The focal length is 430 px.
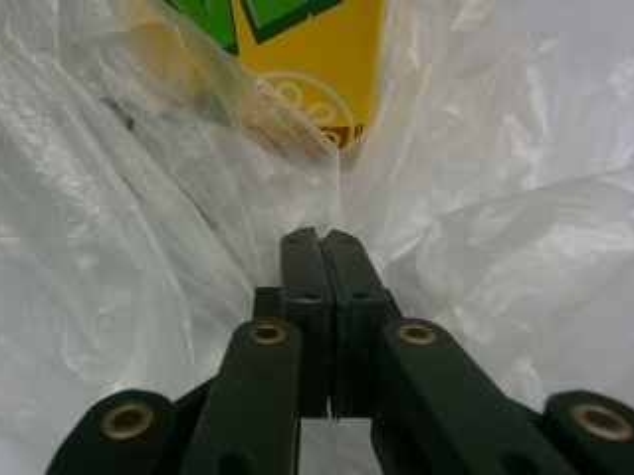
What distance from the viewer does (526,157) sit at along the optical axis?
124 mm

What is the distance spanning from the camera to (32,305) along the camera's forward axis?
0.10 m

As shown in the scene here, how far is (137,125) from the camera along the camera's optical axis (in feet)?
0.39

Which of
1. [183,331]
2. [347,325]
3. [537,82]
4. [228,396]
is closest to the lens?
[228,396]

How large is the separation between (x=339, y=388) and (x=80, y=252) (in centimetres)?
7.5

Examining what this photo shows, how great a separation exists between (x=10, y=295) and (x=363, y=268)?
9.0cm

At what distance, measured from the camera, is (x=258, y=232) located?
110 millimetres

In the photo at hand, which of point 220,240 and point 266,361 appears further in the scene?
point 220,240

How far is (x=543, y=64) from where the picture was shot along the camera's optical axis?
0.458 ft

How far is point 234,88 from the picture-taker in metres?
0.11

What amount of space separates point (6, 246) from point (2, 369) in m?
0.03

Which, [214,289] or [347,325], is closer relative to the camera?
[347,325]

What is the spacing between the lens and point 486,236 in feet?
0.38

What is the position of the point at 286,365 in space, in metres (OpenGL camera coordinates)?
(-0.004, -0.018, -0.061)

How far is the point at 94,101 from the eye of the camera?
11.8 cm

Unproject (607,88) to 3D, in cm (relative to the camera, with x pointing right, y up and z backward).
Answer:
(8.6, 4.5, -13.6)

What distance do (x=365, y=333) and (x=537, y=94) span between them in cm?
10.1

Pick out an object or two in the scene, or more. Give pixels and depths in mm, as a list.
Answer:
- yellow box (317, 50): 107 mm
- bag (107, 198): 108 mm
